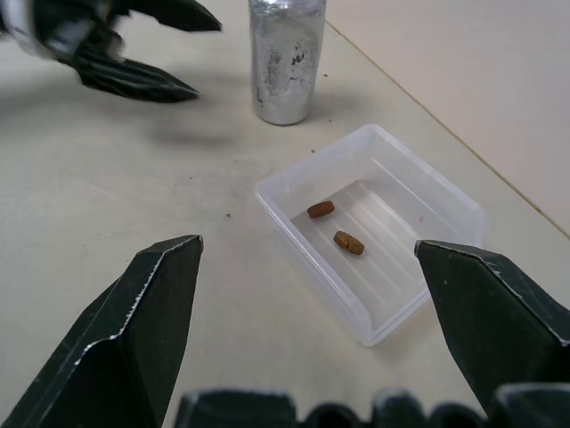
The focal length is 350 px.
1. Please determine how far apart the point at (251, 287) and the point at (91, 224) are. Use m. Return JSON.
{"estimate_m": 0.121}
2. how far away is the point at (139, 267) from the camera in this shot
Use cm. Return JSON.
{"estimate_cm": 7.3}
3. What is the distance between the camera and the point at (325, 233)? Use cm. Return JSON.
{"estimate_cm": 25.3}
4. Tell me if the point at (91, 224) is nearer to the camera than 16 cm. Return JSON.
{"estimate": false}
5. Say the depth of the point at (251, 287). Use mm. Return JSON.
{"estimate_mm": 226}
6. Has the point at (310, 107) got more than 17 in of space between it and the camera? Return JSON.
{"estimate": false}
